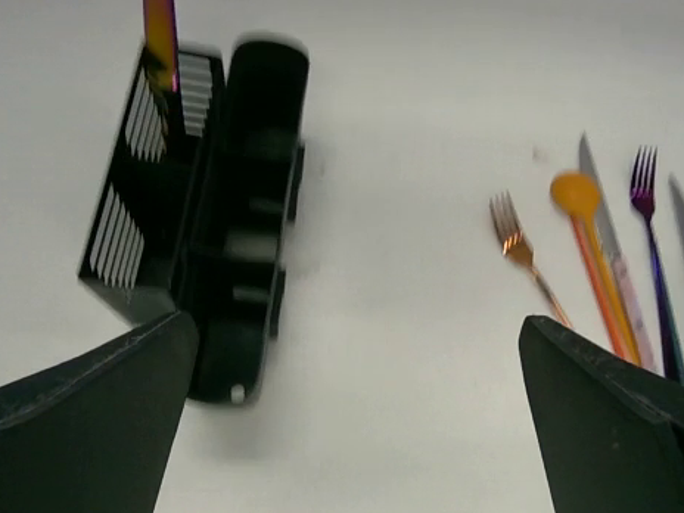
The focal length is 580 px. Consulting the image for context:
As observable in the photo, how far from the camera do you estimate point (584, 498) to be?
0.10 metres

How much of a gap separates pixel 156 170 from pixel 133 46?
0.20 metres

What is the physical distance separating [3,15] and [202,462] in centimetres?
38.9

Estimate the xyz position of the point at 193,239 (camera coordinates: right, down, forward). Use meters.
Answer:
(-0.084, -0.010, 0.334)

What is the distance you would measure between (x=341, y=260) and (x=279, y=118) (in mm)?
122

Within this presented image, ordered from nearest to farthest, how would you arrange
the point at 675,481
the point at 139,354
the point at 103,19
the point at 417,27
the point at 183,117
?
1. the point at 675,481
2. the point at 139,354
3. the point at 183,117
4. the point at 103,19
5. the point at 417,27

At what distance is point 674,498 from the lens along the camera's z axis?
0.07m

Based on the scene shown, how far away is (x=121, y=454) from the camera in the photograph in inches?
4.37

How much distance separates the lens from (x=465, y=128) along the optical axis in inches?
19.42

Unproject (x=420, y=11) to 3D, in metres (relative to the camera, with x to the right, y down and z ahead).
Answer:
(0.073, -0.227, 0.528)

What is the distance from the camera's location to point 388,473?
400 millimetres

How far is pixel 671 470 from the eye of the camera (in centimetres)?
7.1

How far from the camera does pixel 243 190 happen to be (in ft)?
1.36

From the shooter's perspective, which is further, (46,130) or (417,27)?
(417,27)

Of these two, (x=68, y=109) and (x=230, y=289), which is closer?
(x=230, y=289)

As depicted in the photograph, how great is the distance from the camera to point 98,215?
0.32 metres

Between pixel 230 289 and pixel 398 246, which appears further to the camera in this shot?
pixel 398 246

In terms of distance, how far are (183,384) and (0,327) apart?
0.32 metres

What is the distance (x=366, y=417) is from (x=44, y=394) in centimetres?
33.7

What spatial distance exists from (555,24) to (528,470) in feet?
1.34

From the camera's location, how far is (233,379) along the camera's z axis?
405 millimetres

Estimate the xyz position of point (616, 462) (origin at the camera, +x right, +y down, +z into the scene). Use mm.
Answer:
(44, 33, 88)

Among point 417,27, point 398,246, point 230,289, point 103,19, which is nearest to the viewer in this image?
point 230,289
